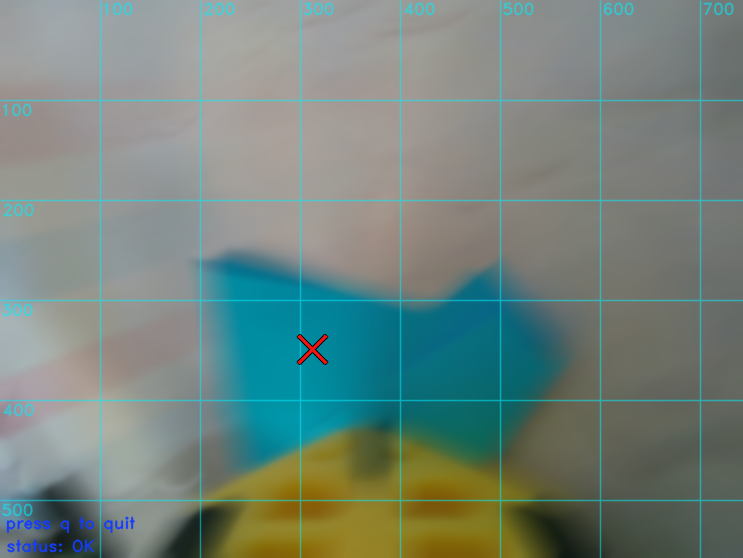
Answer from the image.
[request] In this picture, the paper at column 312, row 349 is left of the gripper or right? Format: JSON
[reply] {"result": "left"}
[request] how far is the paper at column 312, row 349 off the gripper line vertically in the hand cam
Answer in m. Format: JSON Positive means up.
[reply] {"up_m": 0.017}
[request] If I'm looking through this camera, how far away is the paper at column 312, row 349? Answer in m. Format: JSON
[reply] {"result_m": 0.097}
